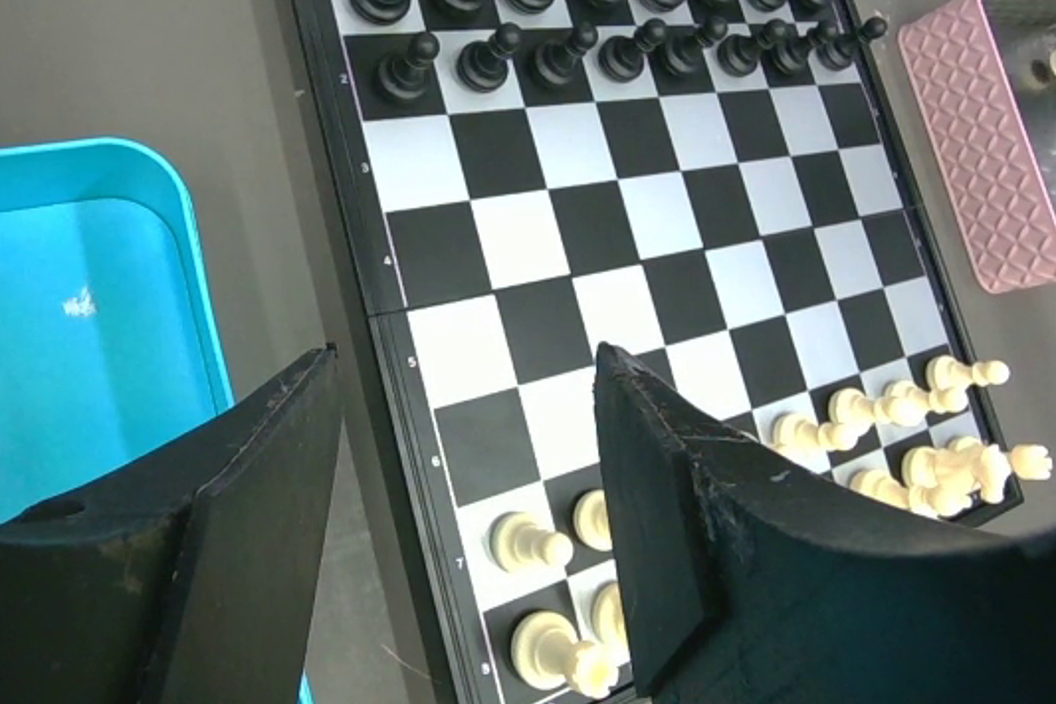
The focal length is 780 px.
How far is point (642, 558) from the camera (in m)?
0.107
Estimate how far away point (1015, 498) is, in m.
0.383
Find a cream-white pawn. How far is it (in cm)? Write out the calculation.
Position in the image: (549, 657)
Opposite edges: (518, 628), (606, 696)
Size in pixels = √((606 − 518)² + (696 − 628)²) = 111 px
Actual size ≈ 3.7 cm
Distance = focal length × actual size ÷ size in pixels = 780 × 3.7 ÷ 111 = 26.0 cm
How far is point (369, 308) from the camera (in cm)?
27.2
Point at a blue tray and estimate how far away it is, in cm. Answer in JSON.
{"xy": [16, 326], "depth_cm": 24.2}
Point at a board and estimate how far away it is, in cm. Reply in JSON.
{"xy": [716, 225], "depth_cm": 34.5}
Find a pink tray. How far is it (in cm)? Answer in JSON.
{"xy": [1007, 127], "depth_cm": 41.1}
